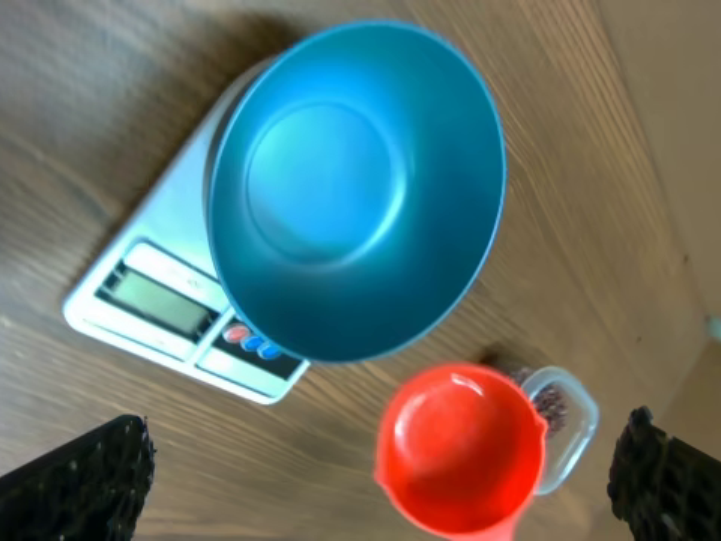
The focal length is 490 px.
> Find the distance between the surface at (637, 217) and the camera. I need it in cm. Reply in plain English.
Seen from the camera, the surface at (637, 217) lies at a depth of 57.0 cm.
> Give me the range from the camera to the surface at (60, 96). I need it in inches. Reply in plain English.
Measured from the camera, the surface at (60, 96) is 9.6 in away.
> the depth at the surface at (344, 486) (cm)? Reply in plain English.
The estimated depth of the surface at (344, 486) from the camera is 44.2 cm.
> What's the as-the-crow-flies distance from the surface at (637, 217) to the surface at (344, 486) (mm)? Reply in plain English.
A string stretched from the surface at (637, 217) to the surface at (344, 486) would measure 455 mm.
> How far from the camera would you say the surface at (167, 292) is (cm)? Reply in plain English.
The surface at (167, 292) has a depth from the camera of 28.2 cm.
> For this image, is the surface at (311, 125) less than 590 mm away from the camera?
Yes.
